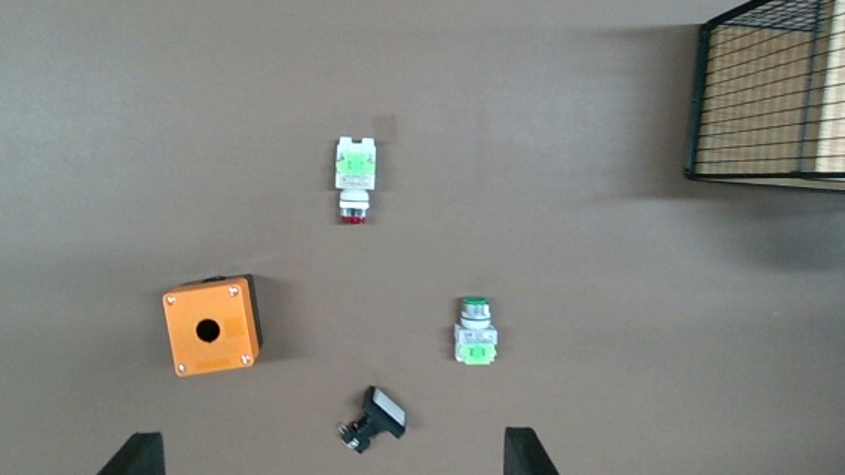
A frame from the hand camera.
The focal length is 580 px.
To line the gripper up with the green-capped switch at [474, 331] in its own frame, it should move 0.11 metres right and 0.08 metres down.
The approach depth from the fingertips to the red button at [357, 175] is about 0.39 metres.
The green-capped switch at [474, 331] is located 0.42 metres from the end effector's fingertips.
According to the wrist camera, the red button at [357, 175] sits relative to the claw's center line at 0.08 metres up.
